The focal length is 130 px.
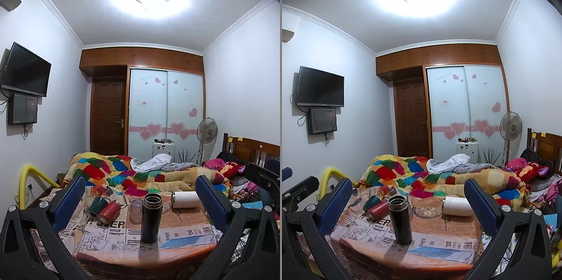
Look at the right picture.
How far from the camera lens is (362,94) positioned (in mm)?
2034

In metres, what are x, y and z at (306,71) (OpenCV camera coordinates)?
(-1.153, -0.734, 0.834)

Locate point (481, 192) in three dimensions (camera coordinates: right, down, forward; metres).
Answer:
(0.050, 0.043, 0.097)

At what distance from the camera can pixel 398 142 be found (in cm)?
324.5

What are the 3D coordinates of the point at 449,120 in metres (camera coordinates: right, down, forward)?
(0.486, -0.354, 2.337)

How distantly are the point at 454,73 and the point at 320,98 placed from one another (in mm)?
2149

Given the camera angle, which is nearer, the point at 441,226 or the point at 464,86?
the point at 441,226

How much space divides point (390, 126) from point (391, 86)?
102.2cm

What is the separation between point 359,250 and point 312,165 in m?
1.211

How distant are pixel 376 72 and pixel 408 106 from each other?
3.498ft

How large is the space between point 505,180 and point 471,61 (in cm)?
215.3

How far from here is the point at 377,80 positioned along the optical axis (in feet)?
8.205

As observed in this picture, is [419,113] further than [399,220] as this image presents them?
Yes

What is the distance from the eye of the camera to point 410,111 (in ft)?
10.038

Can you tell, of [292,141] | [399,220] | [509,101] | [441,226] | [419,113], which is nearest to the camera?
[399,220]

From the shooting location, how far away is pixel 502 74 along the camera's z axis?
1.939m

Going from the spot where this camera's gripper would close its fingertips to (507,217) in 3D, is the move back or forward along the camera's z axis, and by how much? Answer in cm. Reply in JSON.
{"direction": "back", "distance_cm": 6.6}

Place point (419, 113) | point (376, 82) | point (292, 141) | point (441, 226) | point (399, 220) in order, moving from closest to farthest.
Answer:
point (399, 220) < point (441, 226) < point (292, 141) < point (376, 82) < point (419, 113)

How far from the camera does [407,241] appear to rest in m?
0.370

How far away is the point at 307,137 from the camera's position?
1.005 metres

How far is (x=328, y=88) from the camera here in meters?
1.207

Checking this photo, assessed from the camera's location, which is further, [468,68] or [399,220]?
[468,68]

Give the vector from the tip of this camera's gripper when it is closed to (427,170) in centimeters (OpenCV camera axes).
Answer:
(6.7, 26.1, 118.8)

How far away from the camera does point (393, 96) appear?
10.153 ft

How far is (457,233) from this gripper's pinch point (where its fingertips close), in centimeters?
45.3

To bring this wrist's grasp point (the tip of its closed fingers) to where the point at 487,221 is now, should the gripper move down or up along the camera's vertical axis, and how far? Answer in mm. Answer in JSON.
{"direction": "down", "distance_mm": 20}

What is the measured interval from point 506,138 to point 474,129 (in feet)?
2.186
